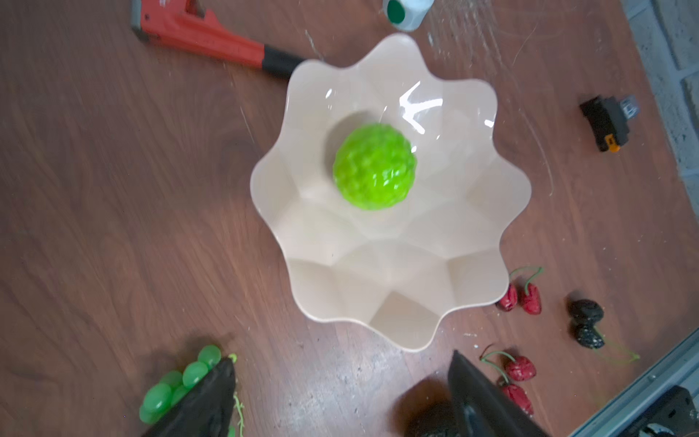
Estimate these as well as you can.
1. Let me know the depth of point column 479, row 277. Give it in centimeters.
23.8
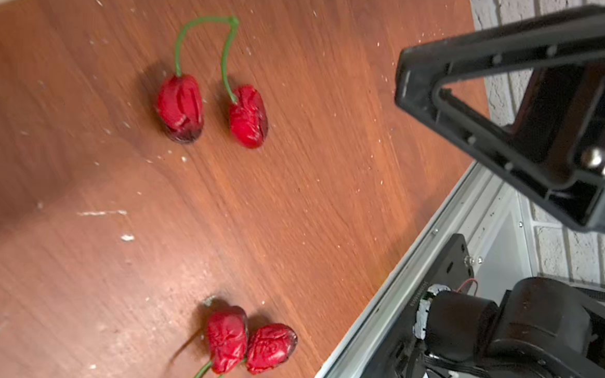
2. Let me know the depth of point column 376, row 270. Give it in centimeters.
31.1
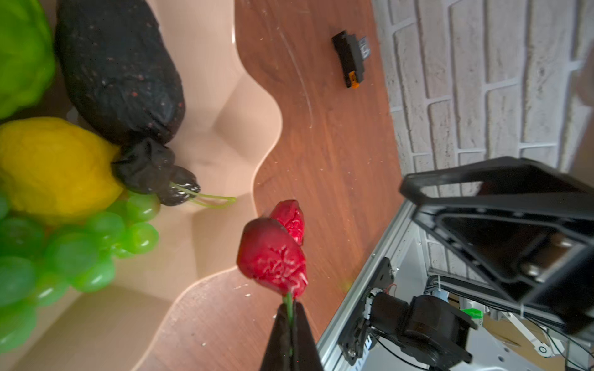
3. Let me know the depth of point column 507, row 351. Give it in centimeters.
28.9
